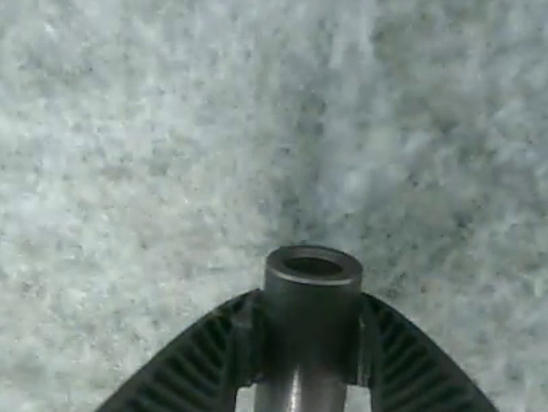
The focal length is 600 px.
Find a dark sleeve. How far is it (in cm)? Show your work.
Position in the image: (311, 299)
Opposite edges: (264, 342), (361, 351)
Size in pixels = √((361 - 264)² + (351 - 342)²) = 97 px
Real size ≈ 1.9 cm
Depth = focal length · real size / size in pixels = 600 · 1.9 / 97 = 11.8 cm
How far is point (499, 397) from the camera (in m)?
0.14
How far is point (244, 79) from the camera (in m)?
0.13
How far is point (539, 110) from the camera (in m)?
0.13
